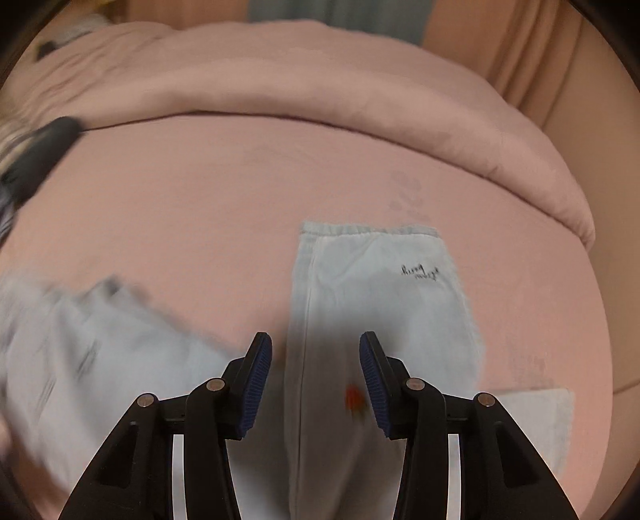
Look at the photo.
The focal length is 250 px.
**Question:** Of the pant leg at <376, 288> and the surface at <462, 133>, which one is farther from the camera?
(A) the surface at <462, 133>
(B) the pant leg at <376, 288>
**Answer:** (A) the surface at <462, 133>

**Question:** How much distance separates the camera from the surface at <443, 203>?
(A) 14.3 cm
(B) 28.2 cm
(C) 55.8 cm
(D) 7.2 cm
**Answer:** (B) 28.2 cm

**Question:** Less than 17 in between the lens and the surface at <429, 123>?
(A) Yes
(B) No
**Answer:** (A) Yes

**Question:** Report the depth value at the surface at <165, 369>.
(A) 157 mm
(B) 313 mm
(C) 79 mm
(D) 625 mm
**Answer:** (A) 157 mm

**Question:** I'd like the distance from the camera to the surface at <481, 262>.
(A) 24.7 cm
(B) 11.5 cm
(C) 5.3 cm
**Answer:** (A) 24.7 cm

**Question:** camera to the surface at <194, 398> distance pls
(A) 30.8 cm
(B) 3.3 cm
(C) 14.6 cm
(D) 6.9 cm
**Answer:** (D) 6.9 cm

